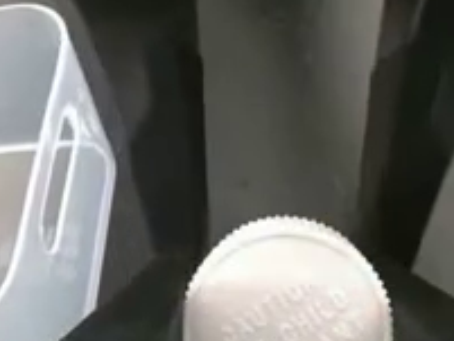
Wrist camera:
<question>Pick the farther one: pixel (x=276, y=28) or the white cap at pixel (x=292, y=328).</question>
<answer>pixel (x=276, y=28)</answer>
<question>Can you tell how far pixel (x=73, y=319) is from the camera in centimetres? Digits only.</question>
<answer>27.1</answer>
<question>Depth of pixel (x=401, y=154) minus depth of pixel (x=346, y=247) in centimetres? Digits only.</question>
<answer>2.5</answer>
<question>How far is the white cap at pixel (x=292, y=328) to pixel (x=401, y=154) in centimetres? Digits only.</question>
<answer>4.0</answer>
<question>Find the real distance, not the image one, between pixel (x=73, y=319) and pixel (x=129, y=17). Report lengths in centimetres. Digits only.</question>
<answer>17.9</answer>
